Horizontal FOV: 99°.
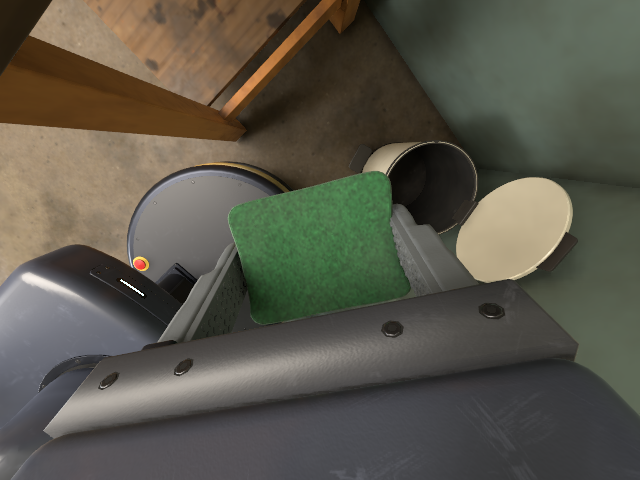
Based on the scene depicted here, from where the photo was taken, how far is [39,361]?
299 mm

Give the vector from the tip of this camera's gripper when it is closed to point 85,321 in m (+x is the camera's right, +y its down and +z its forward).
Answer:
(-0.244, 0.086, 0.128)

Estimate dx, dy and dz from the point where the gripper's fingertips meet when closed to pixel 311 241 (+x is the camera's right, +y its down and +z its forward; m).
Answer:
(-0.002, 0.001, -0.015)

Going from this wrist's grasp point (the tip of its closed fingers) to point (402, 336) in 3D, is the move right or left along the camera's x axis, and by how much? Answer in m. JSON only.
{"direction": "right", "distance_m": 0.020}

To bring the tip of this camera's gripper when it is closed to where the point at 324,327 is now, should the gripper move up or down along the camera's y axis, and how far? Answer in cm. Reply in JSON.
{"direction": "down", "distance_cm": 2.1}

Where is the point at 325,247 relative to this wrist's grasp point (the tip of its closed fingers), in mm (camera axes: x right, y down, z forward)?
(5, 4, -16)

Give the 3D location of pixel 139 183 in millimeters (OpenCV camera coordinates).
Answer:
(-671, -210, 1007)

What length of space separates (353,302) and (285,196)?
65 mm

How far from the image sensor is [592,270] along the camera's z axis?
461mm

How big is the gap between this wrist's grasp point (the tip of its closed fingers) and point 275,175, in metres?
0.808

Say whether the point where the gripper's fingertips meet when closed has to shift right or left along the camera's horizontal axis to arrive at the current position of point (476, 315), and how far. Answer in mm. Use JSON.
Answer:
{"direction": "right", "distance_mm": 35}

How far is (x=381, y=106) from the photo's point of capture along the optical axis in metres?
0.943

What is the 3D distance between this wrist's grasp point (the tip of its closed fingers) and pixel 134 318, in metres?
0.259

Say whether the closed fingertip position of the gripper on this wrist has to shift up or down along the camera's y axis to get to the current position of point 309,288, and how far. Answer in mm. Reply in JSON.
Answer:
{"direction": "down", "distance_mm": 26}

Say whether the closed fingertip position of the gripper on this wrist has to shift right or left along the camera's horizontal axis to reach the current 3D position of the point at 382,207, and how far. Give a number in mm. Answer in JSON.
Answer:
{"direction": "right", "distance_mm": 33}

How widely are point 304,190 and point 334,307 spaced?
0.063 meters

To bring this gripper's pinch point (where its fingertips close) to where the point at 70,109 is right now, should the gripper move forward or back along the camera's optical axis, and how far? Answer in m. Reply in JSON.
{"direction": "forward", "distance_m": 0.129}

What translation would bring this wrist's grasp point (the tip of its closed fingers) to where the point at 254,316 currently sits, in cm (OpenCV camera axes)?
(-3.2, 4.0, -1.5)

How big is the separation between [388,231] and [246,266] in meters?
0.074

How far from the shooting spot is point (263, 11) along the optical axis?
652 mm
